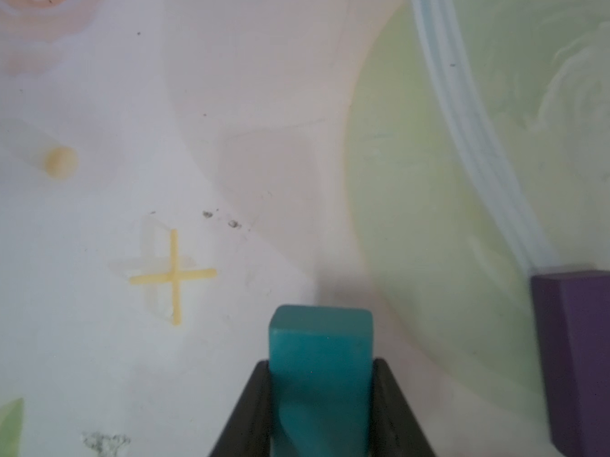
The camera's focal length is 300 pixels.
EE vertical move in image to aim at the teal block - up
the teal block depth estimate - 8.3 centimeters
